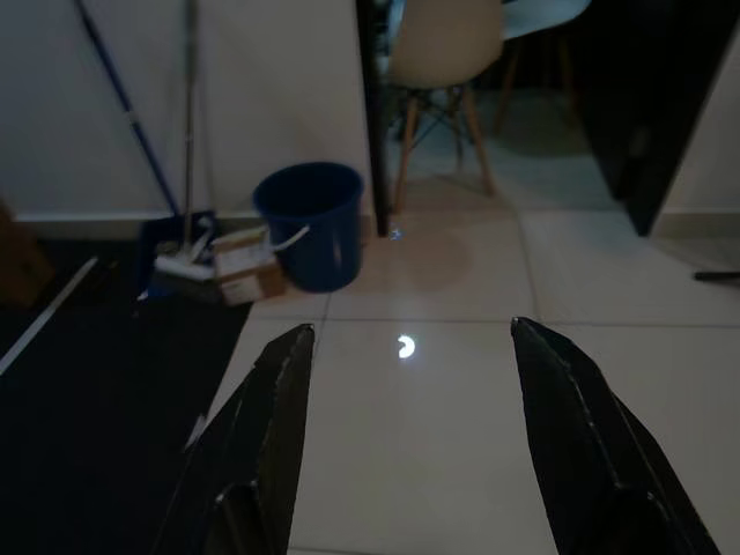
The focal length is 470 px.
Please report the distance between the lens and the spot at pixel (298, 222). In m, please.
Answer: Approximately 1.061 m.
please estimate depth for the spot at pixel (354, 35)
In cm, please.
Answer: Approximately 103.9 cm.
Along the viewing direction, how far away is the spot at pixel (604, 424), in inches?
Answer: Approximately 2.8 in.
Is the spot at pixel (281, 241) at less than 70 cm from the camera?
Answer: No.
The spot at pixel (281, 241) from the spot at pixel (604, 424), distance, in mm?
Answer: Approximately 1109 mm.
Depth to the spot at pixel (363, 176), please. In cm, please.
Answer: Approximately 127.8 cm.
